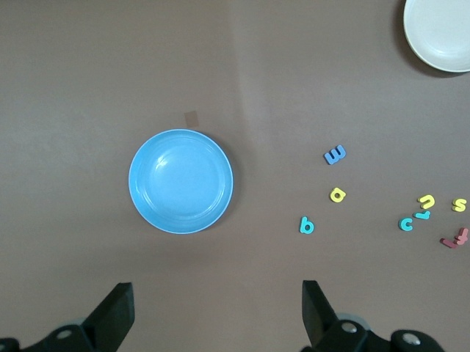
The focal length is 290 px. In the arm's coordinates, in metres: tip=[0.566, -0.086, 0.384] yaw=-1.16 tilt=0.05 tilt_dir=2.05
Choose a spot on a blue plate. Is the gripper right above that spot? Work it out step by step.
Blue plate: at (180, 172)
Where the gripper would land: (242, 192)
Error right in the image ≈ -0.120 m
Error up in the image ≈ 0.041 m
Image right, in the arm's axes = (cos(yaw), sin(yaw)) = (cos(-1.16), sin(-1.16)) = (0.399, -0.917)
Image up, in the arm's axes = (-sin(yaw), cos(yaw)) = (0.917, 0.399)
Move = error right × image right + error up × image up = -0.120 × (0.399, -0.917) + 0.041 × (0.917, 0.399) = (-0.010, 0.126) m
Target = tip + move = (0.566, -0.086) + (-0.010, 0.126) = (0.556, 0.040) m
Distance to move = √((-0.010)² + 0.126²) = 0.126 m
Lined up (within 0.02 m)? 0.126 ≥ 0.02, so no
